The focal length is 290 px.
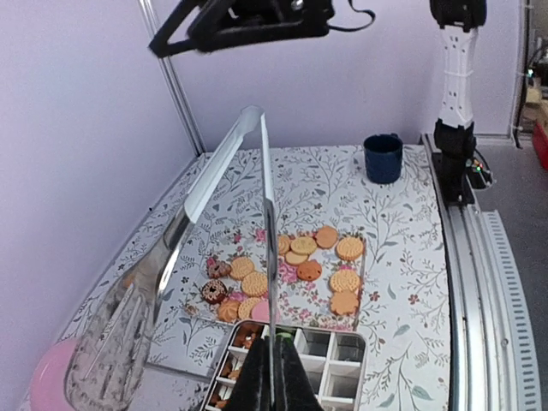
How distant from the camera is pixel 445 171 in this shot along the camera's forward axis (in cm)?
55.9

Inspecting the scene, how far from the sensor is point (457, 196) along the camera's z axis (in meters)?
0.525

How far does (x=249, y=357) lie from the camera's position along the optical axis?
0.078 m

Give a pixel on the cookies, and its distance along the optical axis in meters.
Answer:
[309,270], 0.483 meters

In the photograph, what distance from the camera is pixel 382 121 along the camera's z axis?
30.25 inches

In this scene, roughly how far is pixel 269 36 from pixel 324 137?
2.426 ft

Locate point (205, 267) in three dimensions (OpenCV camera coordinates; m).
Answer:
(-0.128, 0.129, 0.554)

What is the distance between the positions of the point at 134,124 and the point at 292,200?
18.95 inches

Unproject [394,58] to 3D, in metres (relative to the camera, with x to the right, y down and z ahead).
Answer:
(0.315, -0.366, 0.643)

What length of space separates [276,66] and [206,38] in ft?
2.255

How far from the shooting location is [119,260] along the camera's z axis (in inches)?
24.74

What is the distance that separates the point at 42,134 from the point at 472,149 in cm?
88.4

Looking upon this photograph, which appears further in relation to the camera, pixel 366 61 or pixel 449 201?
pixel 366 61

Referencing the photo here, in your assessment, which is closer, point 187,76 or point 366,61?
point 366,61

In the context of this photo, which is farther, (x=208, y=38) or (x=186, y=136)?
(x=186, y=136)

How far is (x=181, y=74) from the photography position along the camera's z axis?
2.796 feet

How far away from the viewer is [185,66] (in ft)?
2.723

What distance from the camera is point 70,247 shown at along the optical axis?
0.543 m
